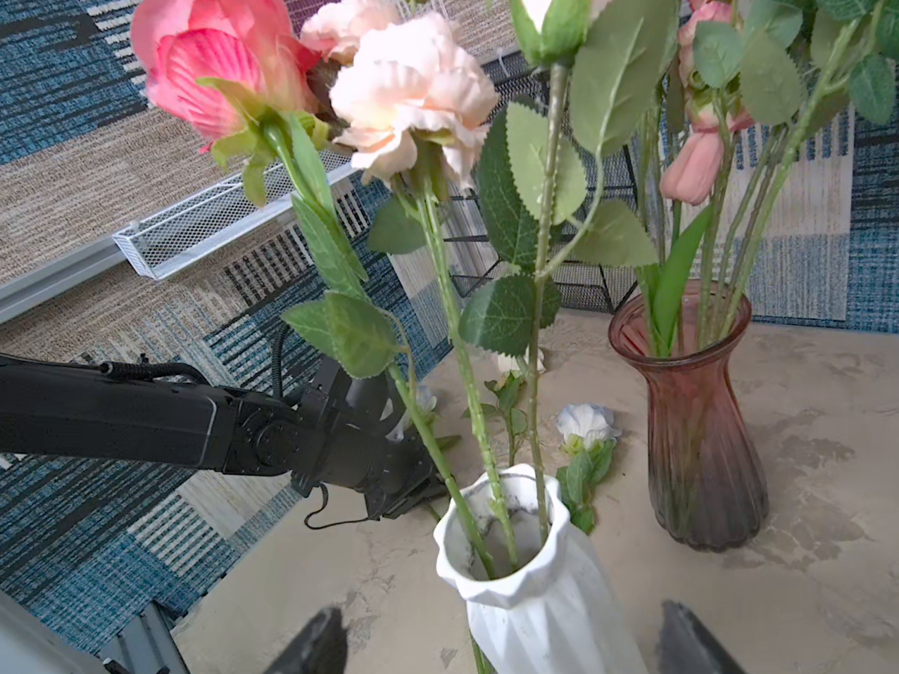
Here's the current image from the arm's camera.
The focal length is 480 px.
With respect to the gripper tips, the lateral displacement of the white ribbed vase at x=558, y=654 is 0.029 meters to the right.
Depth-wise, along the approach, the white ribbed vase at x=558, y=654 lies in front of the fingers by 0.086 meters.
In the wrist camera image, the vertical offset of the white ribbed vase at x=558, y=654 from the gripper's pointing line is 0.133 meters down.
